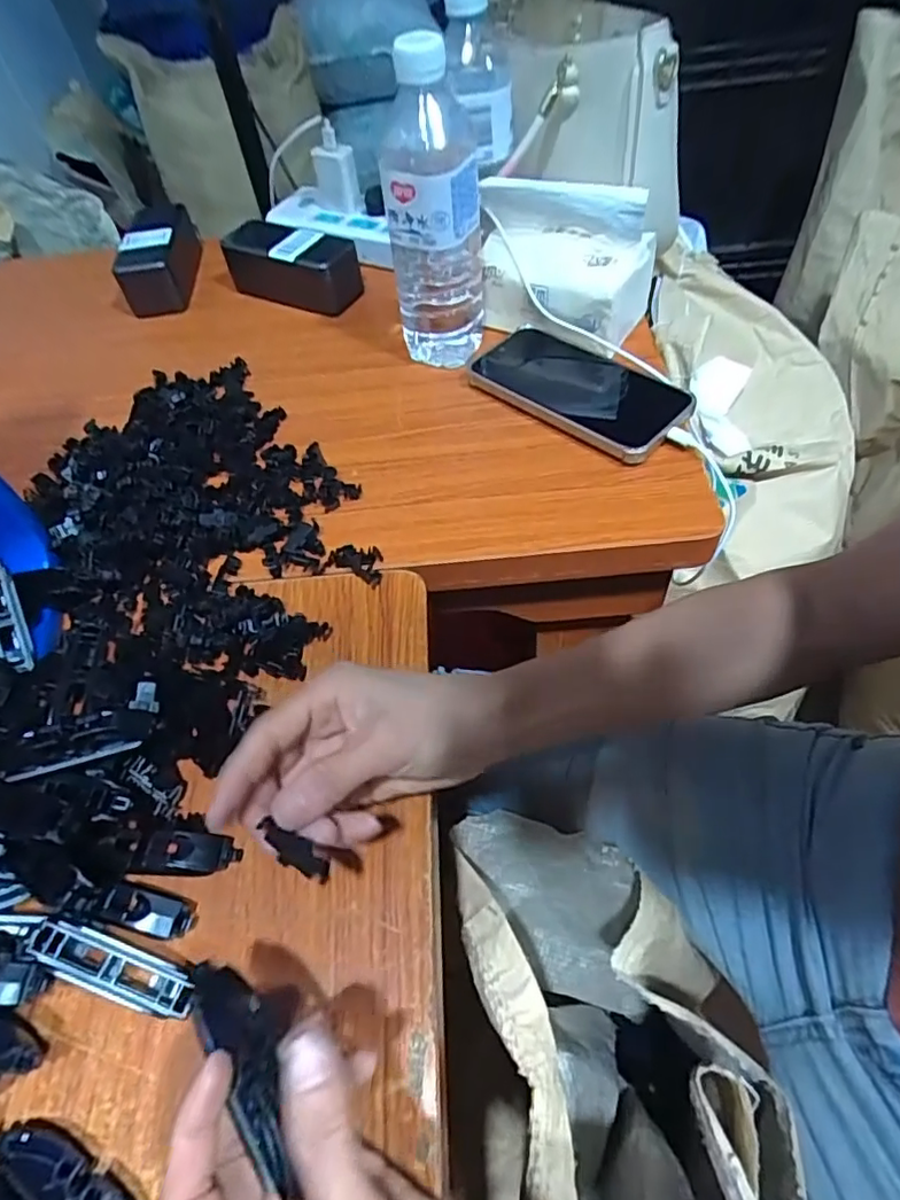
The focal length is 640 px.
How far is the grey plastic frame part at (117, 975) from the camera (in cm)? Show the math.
Opposite edges: (25, 933), (192, 1001)
True size ≈ 7.9 cm
Size in the image = √((192 - 25)² + (1001 - 933)²) = 180 px
Depth = focal length × true size / size in the image = 640 × 7.9 / 180 = 28.1 cm
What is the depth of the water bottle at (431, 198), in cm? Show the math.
Opposite edges: (418, 29), (441, 369)
True size ≈ 25.0 cm
Size in the image = √((441 - 418)² + (369 - 29)²) = 341 px
Depth = focal length × true size / size in the image = 640 × 25.0 / 341 = 46.9 cm
